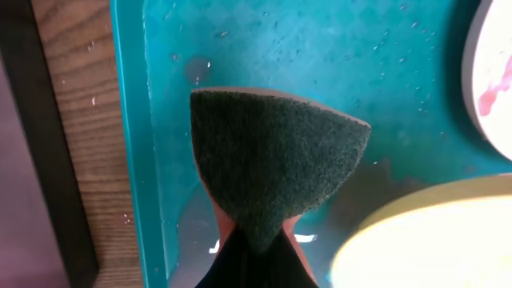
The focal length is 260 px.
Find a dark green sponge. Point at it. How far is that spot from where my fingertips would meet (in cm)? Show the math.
Where the fingertips would meet: pixel (254, 236), depth ≈ 9.5 cm
Dark green sponge: pixel (280, 146), depth ≈ 7.9 cm
Forward = object depth - fingertip depth = 7.9 - 9.5 = -1.6 cm
Right of the fingertips ≈ 0.8 cm
Down from the fingertips ≈ -3.3 cm
Distance = √(forward² + right² + down²) = √((-1.6)² + 0.8² + (-3.3)²) = 3.8 cm
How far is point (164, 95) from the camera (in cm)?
18.3
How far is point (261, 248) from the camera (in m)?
0.078
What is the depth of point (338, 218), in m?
0.217
